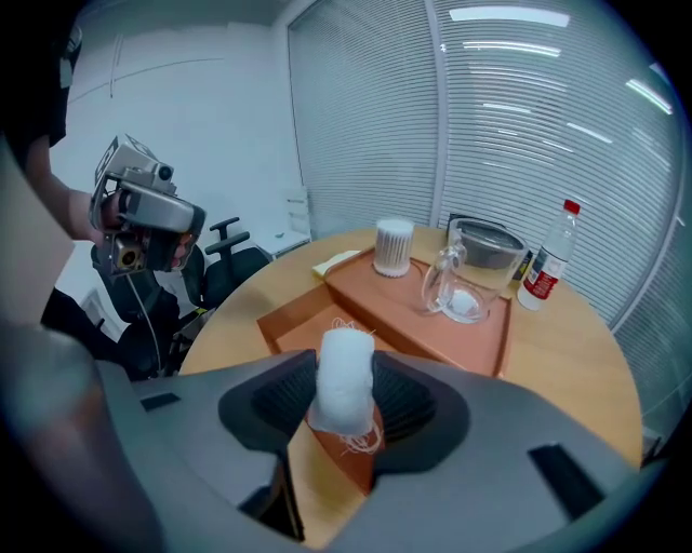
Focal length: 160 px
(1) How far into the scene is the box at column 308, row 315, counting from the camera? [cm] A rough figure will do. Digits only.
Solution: 25
